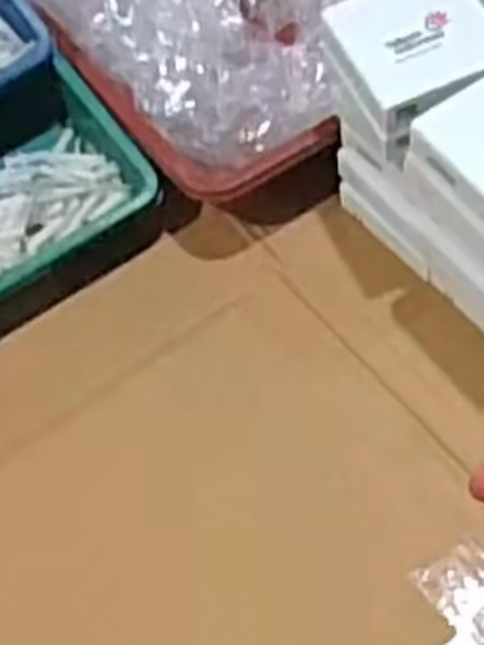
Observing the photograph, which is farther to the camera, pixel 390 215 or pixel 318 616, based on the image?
pixel 390 215

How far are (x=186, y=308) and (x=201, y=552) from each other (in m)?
0.17

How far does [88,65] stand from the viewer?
0.76 m

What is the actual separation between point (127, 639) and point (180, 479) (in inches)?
3.85

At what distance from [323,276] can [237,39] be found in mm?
199

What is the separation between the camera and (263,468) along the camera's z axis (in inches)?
24.97

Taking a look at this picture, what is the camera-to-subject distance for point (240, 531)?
0.61 metres

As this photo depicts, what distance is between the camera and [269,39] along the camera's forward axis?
0.81 metres

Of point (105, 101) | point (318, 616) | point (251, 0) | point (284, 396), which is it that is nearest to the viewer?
point (318, 616)

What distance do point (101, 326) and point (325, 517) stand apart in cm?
19.3

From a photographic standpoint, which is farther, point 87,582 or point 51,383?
point 51,383

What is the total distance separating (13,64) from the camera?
29.73 inches

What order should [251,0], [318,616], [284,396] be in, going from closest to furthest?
[318,616]
[284,396]
[251,0]

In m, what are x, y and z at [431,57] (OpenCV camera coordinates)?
(0.105, -0.145, 0.620)

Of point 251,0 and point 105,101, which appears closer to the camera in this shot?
point 105,101

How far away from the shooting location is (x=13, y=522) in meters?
0.64

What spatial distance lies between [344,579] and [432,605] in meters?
0.05

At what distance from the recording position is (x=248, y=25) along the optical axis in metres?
0.81

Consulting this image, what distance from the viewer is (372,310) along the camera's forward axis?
0.68 m

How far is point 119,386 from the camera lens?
2.229ft

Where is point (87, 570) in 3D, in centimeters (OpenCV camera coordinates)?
(-8.5, 13.8, 61.2)

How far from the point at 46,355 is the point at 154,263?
91mm

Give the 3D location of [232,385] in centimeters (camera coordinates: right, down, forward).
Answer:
(-0.6, 3.8, 66.6)
